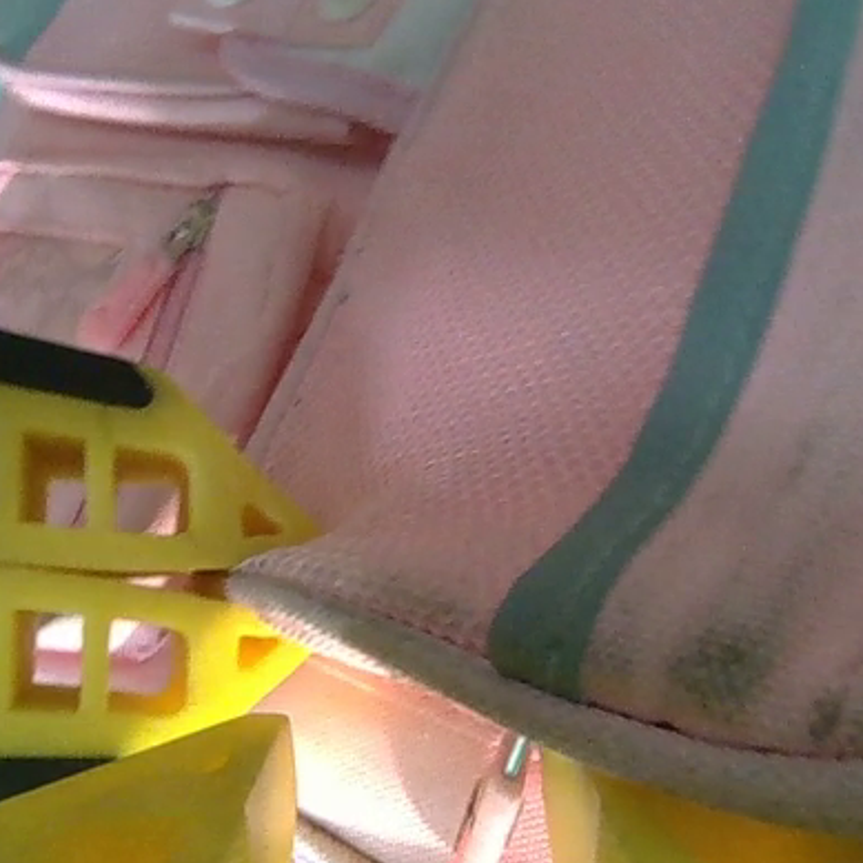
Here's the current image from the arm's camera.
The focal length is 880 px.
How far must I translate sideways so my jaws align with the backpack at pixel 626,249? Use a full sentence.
The TCP must translate sideways to align with the backpack at pixel 626,249, by 0.026 m to the right.
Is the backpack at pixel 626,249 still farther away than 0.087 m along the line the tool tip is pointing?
No
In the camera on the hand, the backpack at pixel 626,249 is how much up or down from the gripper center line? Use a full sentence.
In the wrist camera image, the vertical offset of the backpack at pixel 626,249 from the gripper's pointing line is 0.044 m up.
